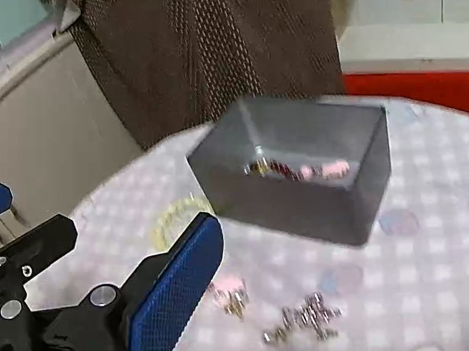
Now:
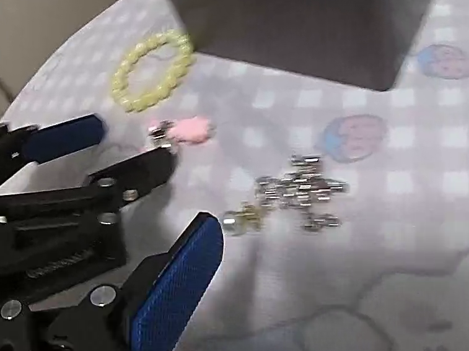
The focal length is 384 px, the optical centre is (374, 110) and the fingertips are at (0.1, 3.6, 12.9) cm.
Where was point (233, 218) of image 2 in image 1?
[269, 336]
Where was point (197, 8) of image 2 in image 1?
[219, 189]
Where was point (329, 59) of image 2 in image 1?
[319, 225]
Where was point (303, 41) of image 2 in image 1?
[302, 218]
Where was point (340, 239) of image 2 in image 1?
[339, 343]
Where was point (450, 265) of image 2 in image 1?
out of view
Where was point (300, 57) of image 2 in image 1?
[298, 223]
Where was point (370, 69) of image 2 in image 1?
[349, 232]
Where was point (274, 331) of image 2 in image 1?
out of view
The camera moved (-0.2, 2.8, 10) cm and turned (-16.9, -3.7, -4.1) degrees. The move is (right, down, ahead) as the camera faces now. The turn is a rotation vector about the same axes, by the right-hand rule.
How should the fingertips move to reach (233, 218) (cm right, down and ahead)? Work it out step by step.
Same point in image 1: (269, 336)
Lens distortion: too large to triangulate
Depth ≈ 15.7 cm
Right of the camera ≈ -6.3 cm
Down from the camera ≈ 4.8 cm
From the fingertips = (right, down, depth) − fingertips = (-6.3, 4.8, 15.7) − (0.1, 3.6, 12.9) = (-6.4, 1.2, 2.8) cm
Would the fingertips close on that exact spot? no
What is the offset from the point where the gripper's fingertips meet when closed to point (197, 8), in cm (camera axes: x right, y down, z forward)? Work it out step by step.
Same point in image 1: (219, 189)
Lens distortion: too large to triangulate
Depth ≈ 19.5 cm
Right of the camera ≈ -10.0 cm
Down from the camera ≈ -5.8 cm
From the fingertips = (right, down, depth) − fingertips = (-10.0, -5.8, 19.5) − (0.1, 3.6, 12.9) = (-10.1, -9.4, 6.6) cm
Would the fingertips close on that exact spot? no
